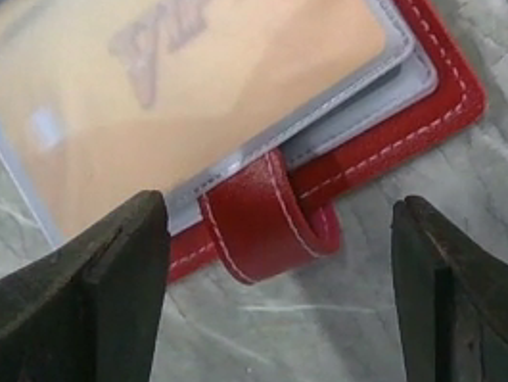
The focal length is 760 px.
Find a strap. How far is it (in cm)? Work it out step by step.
Location: (257, 208)
Edges: (244, 170), (293, 268)
Apparent span = √((293 - 244)² + (268 - 170)²) = 110 px
True span ≈ 2.3 cm
Depth = focal length × true span / apparent span = 760 × 2.3 / 110 = 15.9 cm
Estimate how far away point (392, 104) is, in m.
0.144
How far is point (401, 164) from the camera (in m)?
0.157
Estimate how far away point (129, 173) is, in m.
0.156
